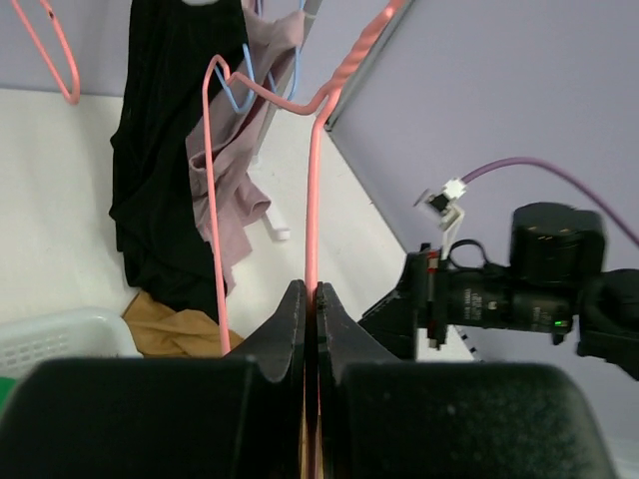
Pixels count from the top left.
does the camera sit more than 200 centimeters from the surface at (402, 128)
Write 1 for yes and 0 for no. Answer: 0
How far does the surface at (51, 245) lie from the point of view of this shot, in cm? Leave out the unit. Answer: 50.2
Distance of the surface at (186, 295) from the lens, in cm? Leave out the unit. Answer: 51.8
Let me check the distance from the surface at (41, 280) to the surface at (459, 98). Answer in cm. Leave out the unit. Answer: 78.1
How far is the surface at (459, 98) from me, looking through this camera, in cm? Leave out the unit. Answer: 79.0
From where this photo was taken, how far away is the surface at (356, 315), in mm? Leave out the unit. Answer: 687
